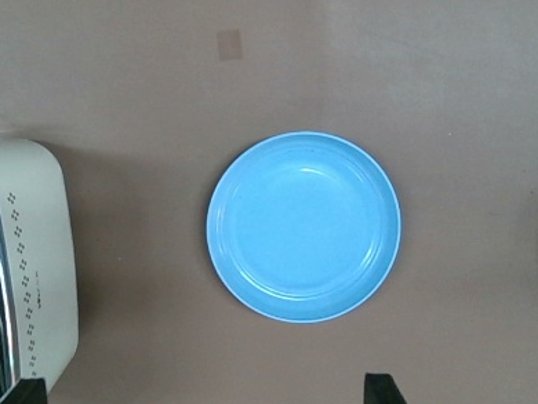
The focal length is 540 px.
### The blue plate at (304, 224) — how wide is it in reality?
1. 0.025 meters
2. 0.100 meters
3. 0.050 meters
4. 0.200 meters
4

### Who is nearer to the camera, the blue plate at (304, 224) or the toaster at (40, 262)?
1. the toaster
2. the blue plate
1

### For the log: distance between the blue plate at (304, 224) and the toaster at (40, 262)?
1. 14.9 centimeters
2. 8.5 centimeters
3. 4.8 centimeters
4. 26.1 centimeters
4

